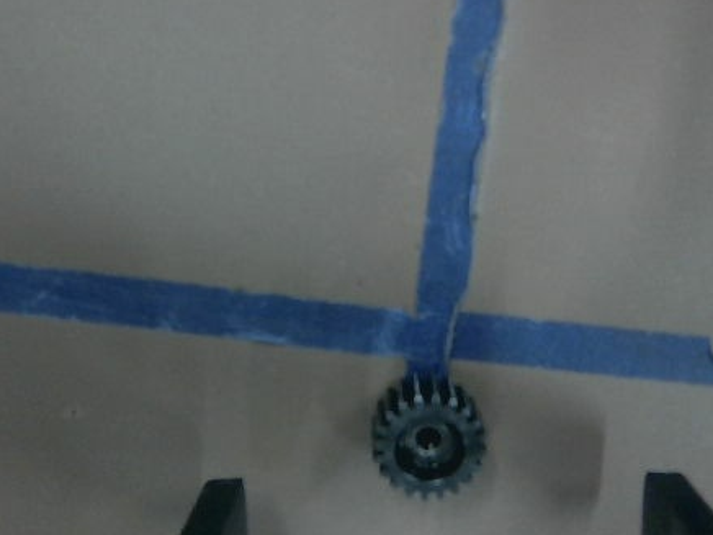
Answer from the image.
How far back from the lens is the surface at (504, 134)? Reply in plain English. Maybe 0.143 metres.
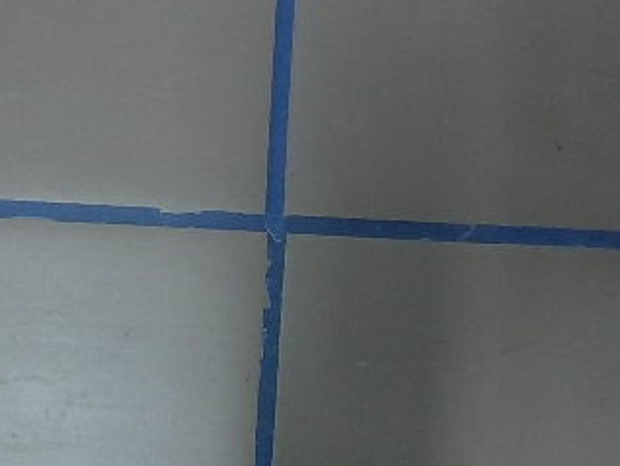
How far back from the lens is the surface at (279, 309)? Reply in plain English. Maybe 0.495 metres.
